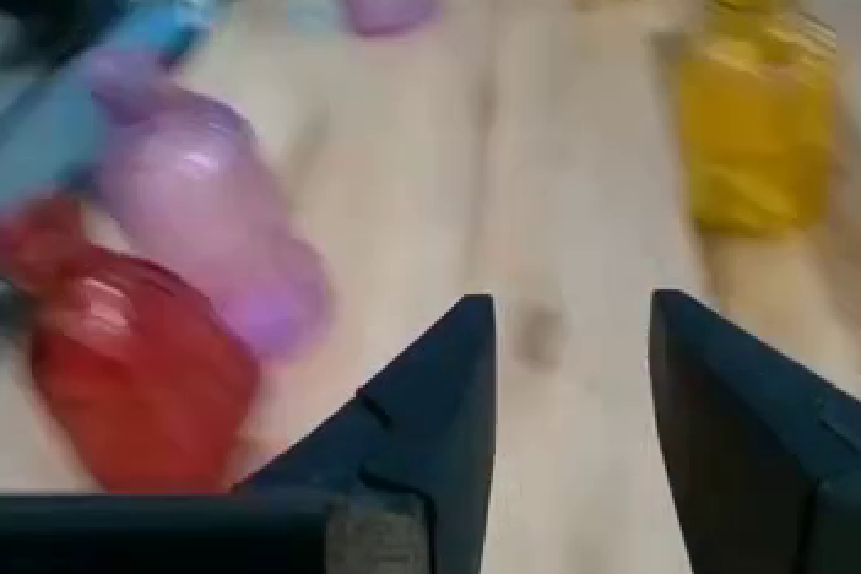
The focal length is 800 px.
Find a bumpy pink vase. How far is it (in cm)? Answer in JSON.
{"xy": [185, 185], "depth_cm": 27.9}
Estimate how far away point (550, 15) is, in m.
0.515
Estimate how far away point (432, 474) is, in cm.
6.1
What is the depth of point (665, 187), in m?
0.363
